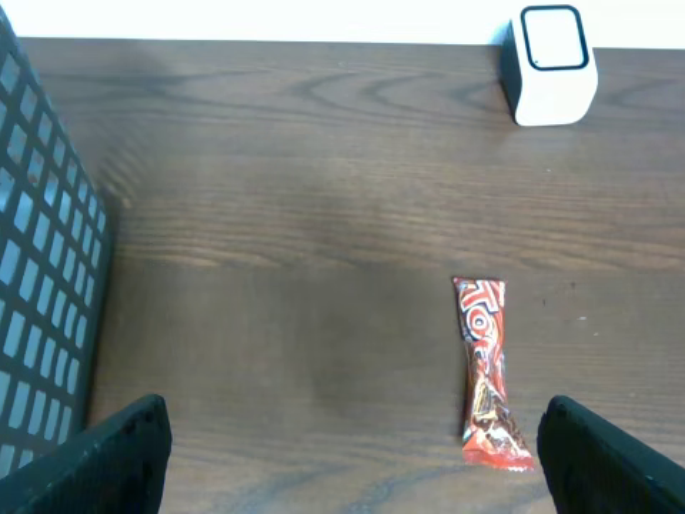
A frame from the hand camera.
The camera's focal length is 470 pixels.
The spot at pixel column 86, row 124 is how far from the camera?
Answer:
55.5 centimetres
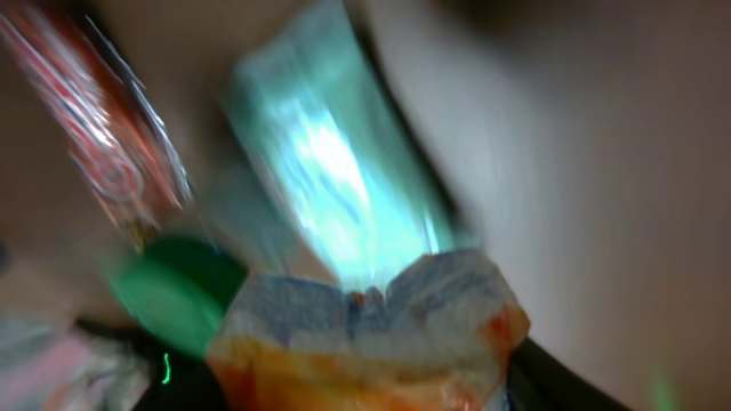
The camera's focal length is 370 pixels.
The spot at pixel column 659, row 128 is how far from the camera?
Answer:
13.3 centimetres
